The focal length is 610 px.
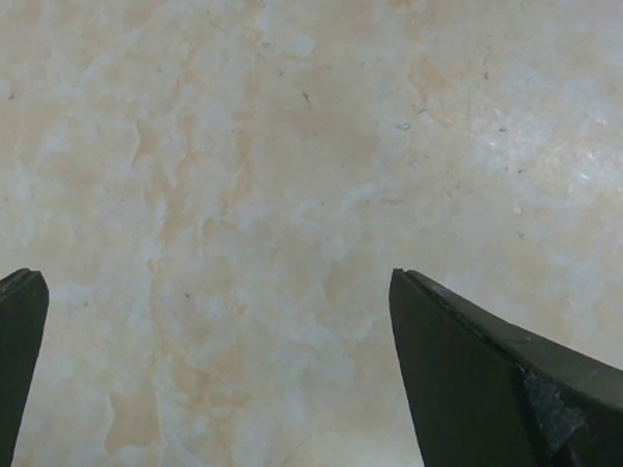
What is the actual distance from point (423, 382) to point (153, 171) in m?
0.229

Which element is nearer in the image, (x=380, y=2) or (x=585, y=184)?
(x=585, y=184)

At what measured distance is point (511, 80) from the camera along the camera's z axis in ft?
1.032

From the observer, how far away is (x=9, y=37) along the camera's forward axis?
0.345 meters

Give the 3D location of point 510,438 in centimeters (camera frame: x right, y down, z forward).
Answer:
(2.9, 3.0, 9.6)

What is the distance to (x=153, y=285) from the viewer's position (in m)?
0.314

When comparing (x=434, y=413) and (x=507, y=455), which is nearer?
(x=507, y=455)

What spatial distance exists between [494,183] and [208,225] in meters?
0.143

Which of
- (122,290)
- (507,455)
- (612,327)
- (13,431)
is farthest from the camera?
(122,290)

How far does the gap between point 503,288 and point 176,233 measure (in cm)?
16.3

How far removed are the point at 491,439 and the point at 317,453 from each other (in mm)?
208

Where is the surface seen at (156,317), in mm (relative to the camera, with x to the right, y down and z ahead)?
(-82, 44, 311)

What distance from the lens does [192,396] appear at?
0.304 metres

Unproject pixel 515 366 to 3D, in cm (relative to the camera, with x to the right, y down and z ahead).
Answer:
(2.9, 1.9, 9.4)

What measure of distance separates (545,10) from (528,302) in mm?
145

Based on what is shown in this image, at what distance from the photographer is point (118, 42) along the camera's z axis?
0.338 m

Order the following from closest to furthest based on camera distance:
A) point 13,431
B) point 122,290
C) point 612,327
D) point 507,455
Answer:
point 507,455, point 13,431, point 612,327, point 122,290

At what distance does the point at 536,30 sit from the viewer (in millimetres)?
317

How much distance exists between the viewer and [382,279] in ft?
1.001

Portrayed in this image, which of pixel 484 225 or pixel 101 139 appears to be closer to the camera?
pixel 484 225

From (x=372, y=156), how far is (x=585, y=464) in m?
0.245

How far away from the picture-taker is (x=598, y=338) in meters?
0.294

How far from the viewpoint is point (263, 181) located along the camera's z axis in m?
0.317
